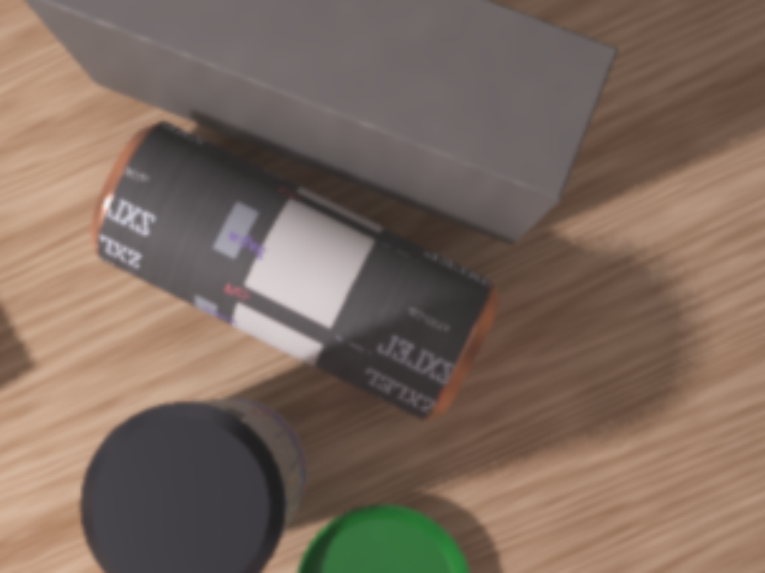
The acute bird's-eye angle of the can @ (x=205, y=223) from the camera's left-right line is 26°.
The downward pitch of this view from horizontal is 85°.
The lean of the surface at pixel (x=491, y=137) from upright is 90°.
